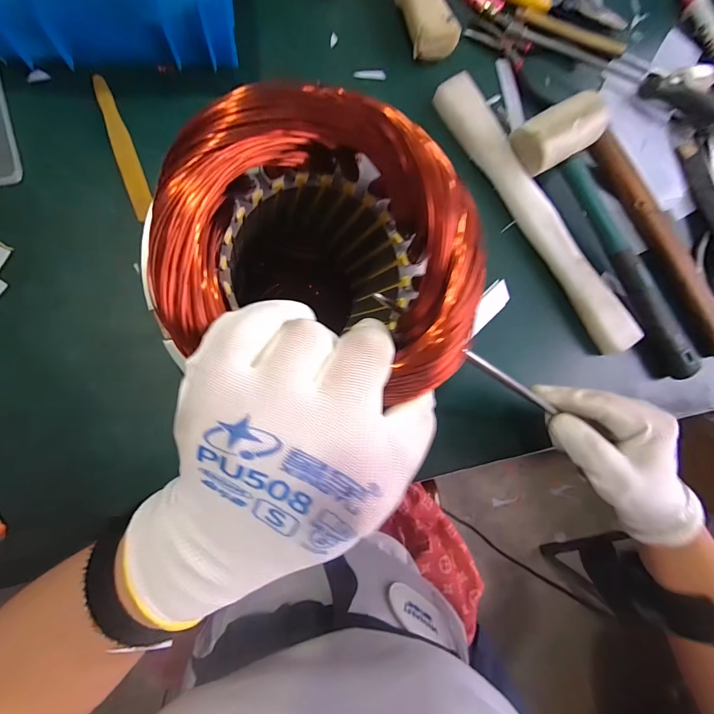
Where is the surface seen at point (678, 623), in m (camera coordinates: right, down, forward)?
(0.258, 0.214, 0.287)

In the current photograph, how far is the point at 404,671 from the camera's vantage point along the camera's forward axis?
21.6 cm

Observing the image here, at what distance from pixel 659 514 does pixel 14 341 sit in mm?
500

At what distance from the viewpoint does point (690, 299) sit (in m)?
0.36

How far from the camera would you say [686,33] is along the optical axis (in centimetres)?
40.6

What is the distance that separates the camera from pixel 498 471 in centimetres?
113.1

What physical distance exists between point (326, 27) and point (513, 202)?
0.797 ft

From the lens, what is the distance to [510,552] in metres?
1.20

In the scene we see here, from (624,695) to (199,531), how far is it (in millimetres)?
1495

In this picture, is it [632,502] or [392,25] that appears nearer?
[632,502]

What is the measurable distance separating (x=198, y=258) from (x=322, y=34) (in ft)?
1.13

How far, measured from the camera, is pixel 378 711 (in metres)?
0.20

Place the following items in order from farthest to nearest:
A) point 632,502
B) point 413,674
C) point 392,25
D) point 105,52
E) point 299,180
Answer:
point 392,25 → point 105,52 → point 632,502 → point 413,674 → point 299,180

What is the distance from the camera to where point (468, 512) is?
1.13 meters

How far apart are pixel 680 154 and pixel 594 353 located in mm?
237

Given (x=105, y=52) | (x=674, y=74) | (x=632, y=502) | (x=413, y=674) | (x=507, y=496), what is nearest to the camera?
(x=413, y=674)

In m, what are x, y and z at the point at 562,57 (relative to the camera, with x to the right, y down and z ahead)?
(0.212, -0.310, 0.370)

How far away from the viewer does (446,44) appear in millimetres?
330

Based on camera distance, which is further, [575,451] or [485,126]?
[485,126]

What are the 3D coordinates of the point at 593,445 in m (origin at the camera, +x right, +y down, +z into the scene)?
(0.160, 0.060, 0.243)

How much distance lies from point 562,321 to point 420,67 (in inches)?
11.35

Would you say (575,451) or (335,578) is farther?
(335,578)

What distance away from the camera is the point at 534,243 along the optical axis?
34.3 cm
